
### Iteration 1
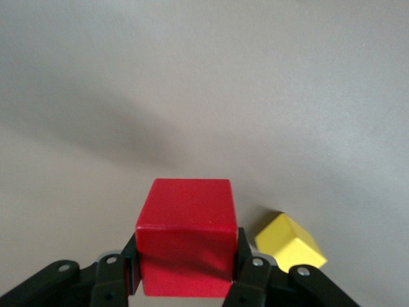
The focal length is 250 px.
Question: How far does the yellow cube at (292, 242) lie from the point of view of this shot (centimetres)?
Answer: 25.6 centimeters.

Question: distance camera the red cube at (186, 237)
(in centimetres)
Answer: 11.8 centimeters.

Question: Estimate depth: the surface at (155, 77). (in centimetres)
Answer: 25.4 centimeters.

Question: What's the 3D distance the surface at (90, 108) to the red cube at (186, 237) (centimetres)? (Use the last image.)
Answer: 20.6 centimeters.

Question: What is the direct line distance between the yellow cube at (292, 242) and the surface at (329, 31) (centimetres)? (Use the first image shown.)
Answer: 21.4 centimeters.


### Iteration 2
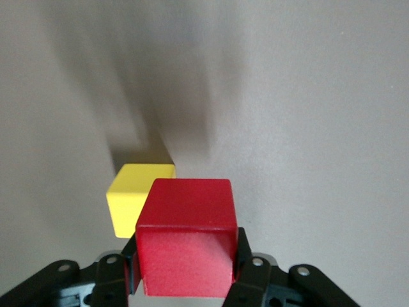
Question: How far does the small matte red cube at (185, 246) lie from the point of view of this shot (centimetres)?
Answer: 12.0 centimeters.

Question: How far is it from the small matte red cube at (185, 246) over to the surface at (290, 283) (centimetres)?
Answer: 5.0 centimeters.


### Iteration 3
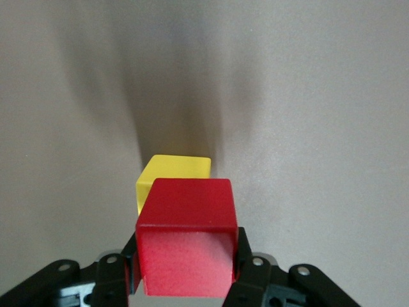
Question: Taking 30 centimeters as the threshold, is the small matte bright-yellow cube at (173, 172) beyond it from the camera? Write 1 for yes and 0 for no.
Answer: 0

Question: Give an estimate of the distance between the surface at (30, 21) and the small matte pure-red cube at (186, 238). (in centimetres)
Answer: 19.1 centimeters.

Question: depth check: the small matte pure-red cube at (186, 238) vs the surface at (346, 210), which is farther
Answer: The surface at (346, 210).

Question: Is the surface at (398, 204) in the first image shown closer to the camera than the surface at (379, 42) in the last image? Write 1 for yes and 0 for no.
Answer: 0

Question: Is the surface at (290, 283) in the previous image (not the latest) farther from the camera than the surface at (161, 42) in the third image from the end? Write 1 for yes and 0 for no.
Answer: 0

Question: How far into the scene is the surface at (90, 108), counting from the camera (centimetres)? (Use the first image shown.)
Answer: 26.4 centimeters.

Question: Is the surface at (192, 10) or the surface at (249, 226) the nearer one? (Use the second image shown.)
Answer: The surface at (192, 10).

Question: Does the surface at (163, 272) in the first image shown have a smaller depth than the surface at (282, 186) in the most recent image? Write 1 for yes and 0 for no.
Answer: 1

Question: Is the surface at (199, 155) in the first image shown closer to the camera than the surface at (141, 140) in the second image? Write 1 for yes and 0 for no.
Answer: 0

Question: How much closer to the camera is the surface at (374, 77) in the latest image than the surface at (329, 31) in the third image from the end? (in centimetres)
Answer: 6.1 centimeters.

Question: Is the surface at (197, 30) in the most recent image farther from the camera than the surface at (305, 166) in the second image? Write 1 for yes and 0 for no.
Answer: 0

